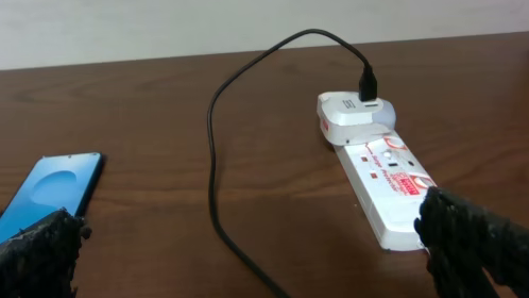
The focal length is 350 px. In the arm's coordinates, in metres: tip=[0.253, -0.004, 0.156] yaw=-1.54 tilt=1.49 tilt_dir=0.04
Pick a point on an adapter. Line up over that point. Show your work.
Adapter: pixel (350, 116)
Where the gripper would land: below the picture
Offset right in the picture: about 0.102 m
Offset up in the picture: about 0.211 m
Picture right, in the arm's axes = (cos(yaw), sin(yaw)) = (cos(-1.54), sin(-1.54)) = (0.031, -1.000)
Picture up, in the arm's axes = (-sin(yaw), cos(yaw)) = (1.000, 0.031)
Move = offset right * picture right + offset up * picture up = 0.102 * (0.031, -1.000) + 0.211 * (1.000, 0.031) = (0.214, -0.095) m
New position = tip + move = (0.253, -0.004) + (0.214, -0.095) = (0.467, -0.099) m
Distance to move = sqrt(0.214^2 + (-0.095)^2) = 0.234 m
Already lined up (within 0.02 m)? 0.234 >= 0.02, so no
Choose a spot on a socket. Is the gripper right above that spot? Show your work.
Socket: pixel (381, 176)
Where the gripper would land: below the picture
Offset right in the picture: about 0.119 m
Offset up in the picture: about 0.162 m
Picture right, in the arm's axes = (cos(yaw), sin(yaw)) = (cos(-1.54), sin(-1.54)) = (0.031, -1.000)
Picture up, in the arm's axes = (-sin(yaw), cos(yaw)) = (1.000, 0.031)
Move = offset right * picture right + offset up * picture up = 0.119 * (0.031, -1.000) + 0.162 * (1.000, 0.031) = (0.166, -0.114) m
New position = tip + move = (0.253, -0.004) + (0.166, -0.114) = (0.419, -0.118) m
Distance to move = sqrt(0.166^2 + (-0.114)^2) = 0.201 m
Lined up (within 0.02 m)? 0.201 >= 0.02, so no
